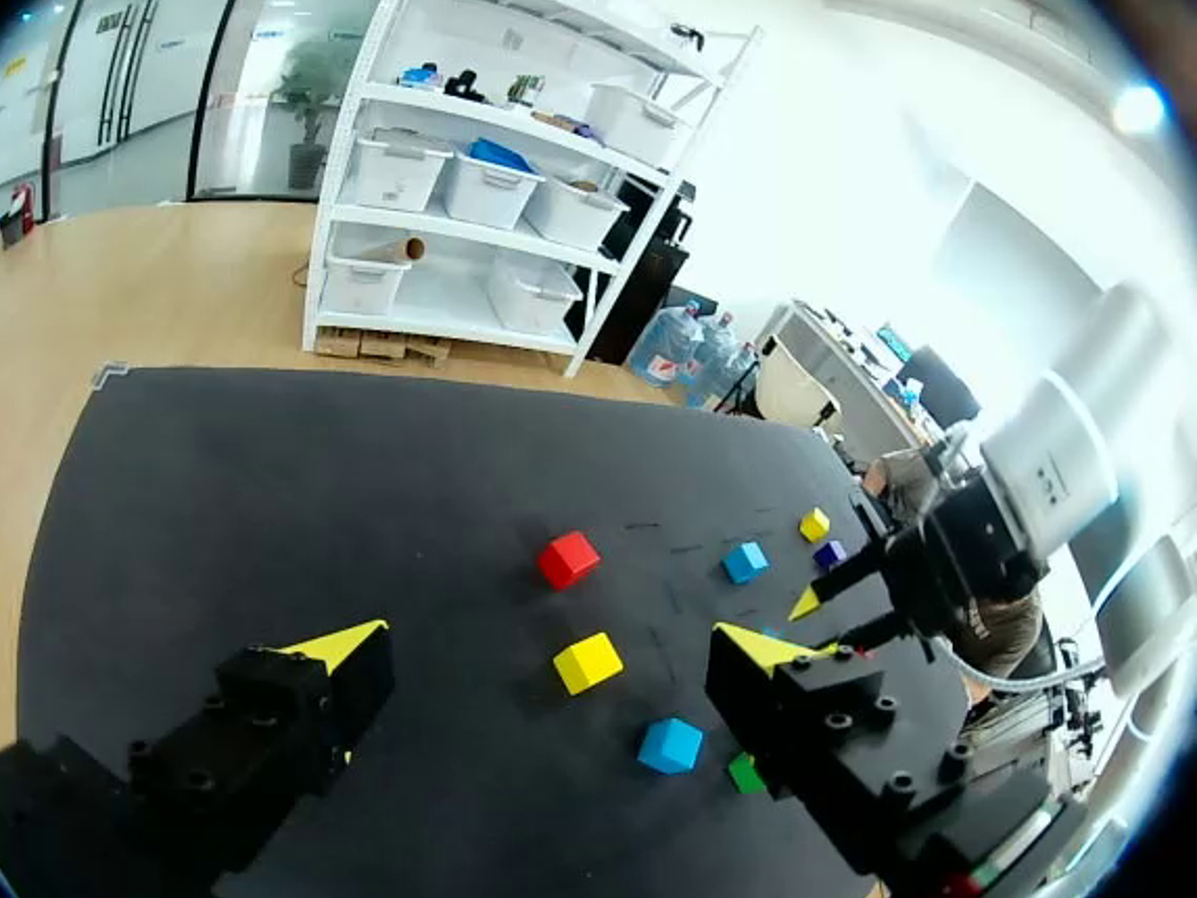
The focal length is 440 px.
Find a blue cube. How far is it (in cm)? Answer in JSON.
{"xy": [669, 746], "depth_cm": 24.2}
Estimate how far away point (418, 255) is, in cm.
128.5
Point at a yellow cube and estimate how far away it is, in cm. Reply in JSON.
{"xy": [585, 663], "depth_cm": 26.6}
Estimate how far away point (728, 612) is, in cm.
38.2
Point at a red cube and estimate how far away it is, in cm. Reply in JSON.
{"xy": [567, 558], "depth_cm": 31.7}
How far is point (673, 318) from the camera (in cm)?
202.0
